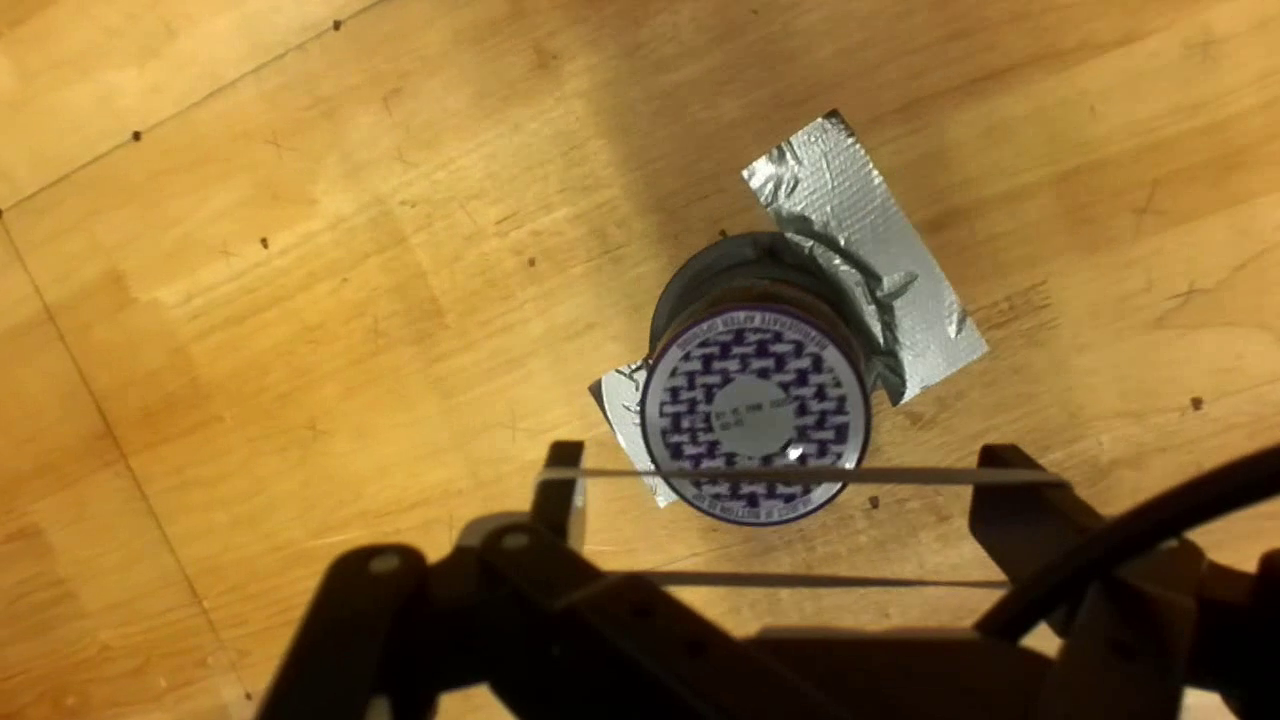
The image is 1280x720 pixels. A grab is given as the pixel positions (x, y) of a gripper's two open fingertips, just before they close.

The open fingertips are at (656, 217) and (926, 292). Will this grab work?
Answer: No

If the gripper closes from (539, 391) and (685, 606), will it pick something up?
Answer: No

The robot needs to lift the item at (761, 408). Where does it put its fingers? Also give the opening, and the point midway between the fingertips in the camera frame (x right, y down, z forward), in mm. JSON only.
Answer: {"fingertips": [[622, 379], [896, 414]], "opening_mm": 88, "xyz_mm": [36, 11, 236]}

